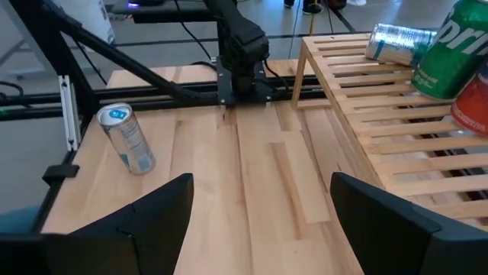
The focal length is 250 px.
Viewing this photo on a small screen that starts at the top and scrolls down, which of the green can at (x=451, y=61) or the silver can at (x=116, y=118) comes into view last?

The silver can

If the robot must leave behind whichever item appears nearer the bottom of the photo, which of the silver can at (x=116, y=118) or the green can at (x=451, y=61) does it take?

The green can

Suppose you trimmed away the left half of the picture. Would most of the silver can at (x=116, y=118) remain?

No

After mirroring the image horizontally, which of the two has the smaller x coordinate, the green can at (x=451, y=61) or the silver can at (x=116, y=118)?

The green can

